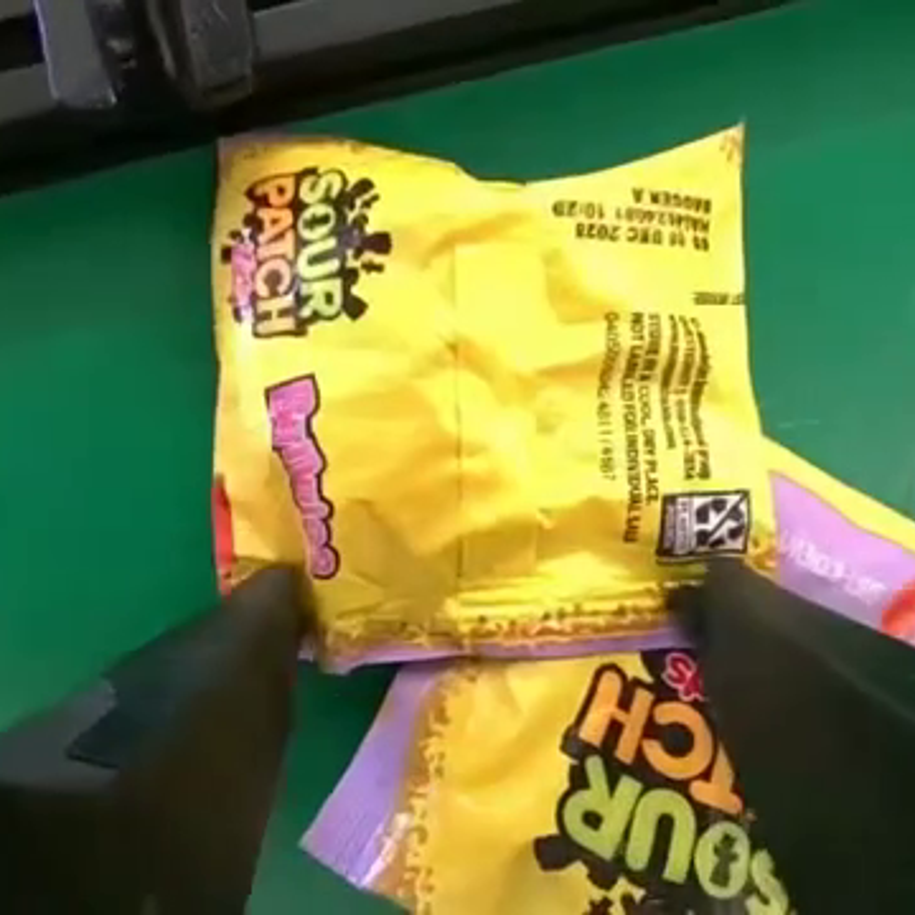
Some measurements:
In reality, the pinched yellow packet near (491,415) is 71 mm wide.
